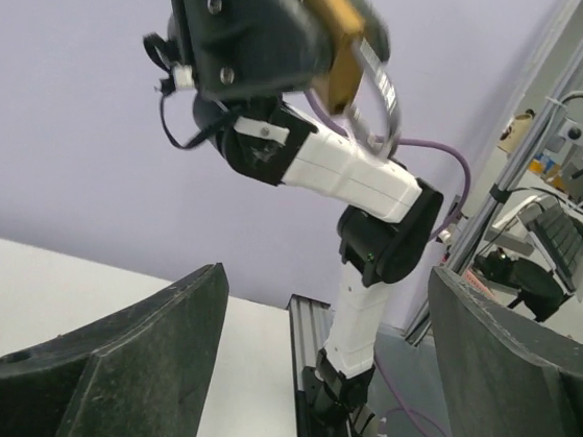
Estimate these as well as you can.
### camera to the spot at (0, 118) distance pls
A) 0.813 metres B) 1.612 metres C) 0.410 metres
A

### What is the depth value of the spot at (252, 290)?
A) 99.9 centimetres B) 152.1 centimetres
A

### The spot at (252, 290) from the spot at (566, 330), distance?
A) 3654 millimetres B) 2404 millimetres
B

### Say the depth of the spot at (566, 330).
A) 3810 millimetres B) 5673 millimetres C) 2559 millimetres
C

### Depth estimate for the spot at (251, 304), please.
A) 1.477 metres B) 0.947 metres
B

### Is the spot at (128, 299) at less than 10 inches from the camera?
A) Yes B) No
B

